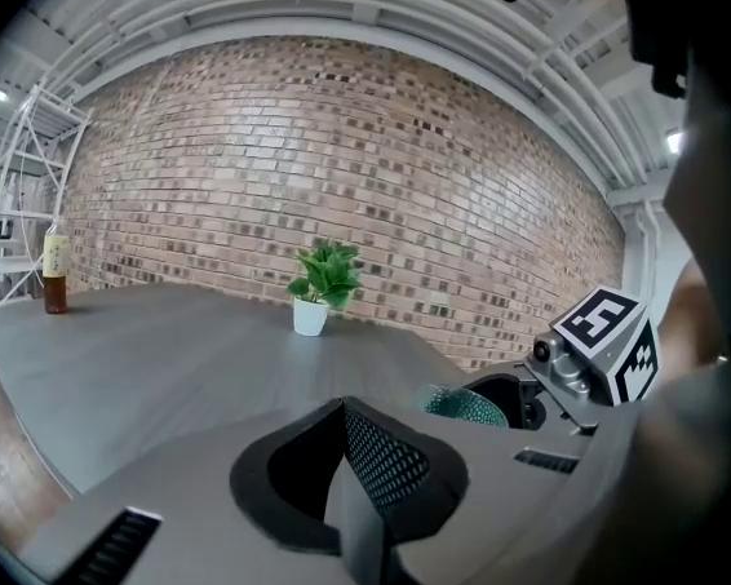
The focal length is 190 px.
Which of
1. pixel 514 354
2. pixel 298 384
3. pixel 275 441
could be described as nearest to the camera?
pixel 275 441

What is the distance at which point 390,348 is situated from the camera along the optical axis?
1.931 feet

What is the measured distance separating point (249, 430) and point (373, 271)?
728mm

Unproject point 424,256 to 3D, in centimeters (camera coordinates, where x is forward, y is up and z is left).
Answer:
(86.9, 16.5, -26.8)

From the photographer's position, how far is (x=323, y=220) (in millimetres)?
775

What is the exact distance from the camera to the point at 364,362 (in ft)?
1.467

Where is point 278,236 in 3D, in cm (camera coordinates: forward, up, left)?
(74.9, 23.6, 36.1)

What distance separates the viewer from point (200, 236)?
2.233ft

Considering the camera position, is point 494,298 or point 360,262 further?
point 494,298

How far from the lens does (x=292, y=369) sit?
0.333 metres

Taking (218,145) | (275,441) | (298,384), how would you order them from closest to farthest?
1. (275,441)
2. (298,384)
3. (218,145)

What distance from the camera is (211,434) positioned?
14.7cm

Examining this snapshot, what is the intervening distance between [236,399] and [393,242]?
2.570 ft

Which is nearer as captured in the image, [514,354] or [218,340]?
[218,340]

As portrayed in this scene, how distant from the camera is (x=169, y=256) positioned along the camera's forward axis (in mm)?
656

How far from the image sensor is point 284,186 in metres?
0.729

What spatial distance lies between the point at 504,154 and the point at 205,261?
169.1 centimetres

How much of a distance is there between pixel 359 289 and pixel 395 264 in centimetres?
19.6

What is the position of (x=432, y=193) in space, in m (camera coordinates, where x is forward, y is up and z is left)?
(0.844, 0.464, -0.316)

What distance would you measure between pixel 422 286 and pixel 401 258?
0.163 meters

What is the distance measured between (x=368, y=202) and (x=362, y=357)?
64.2 centimetres

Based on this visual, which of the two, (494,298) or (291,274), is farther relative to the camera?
(494,298)

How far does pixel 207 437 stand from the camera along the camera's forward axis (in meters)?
0.141
